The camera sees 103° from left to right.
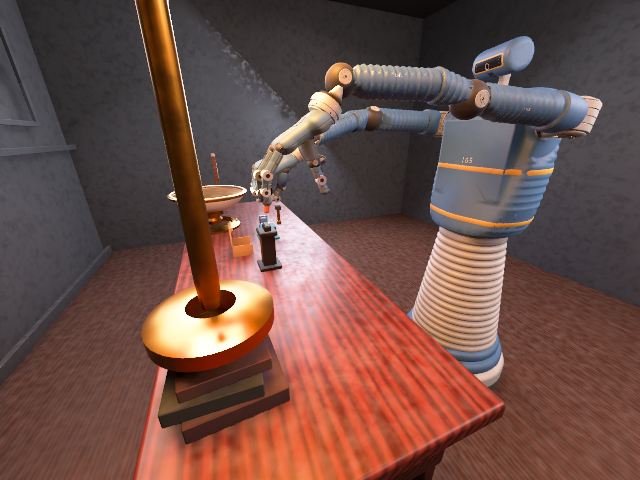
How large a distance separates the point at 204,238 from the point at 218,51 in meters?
3.397

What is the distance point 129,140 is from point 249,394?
3.462 m

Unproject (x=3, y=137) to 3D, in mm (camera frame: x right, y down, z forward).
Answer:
(-2363, -765, 1914)

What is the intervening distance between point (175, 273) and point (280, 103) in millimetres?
2474

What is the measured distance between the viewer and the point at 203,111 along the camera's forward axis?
310.0 centimetres

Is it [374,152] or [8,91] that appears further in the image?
[374,152]

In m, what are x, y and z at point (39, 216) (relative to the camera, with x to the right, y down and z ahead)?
(-2.367, -0.198, 2.164)

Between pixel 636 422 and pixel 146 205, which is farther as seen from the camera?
pixel 146 205

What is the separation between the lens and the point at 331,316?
87.4cm

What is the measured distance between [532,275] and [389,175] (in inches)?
98.91

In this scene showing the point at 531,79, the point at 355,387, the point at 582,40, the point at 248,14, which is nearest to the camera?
the point at 355,387

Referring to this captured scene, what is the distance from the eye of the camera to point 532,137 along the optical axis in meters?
0.985

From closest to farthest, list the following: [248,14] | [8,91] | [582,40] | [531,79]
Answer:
[8,91]
[582,40]
[531,79]
[248,14]

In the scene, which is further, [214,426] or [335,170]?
[335,170]

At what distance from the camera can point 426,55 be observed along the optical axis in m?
3.749

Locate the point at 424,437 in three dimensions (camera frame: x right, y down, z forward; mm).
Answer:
(213, 402, 522)

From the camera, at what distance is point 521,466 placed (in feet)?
3.668

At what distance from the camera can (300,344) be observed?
0.757 metres

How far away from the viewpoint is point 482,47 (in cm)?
300.4

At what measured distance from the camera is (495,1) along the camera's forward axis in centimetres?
280.7

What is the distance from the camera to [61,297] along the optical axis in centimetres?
216.2

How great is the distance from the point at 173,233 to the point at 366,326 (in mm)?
3390

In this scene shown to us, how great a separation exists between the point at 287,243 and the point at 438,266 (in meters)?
0.840
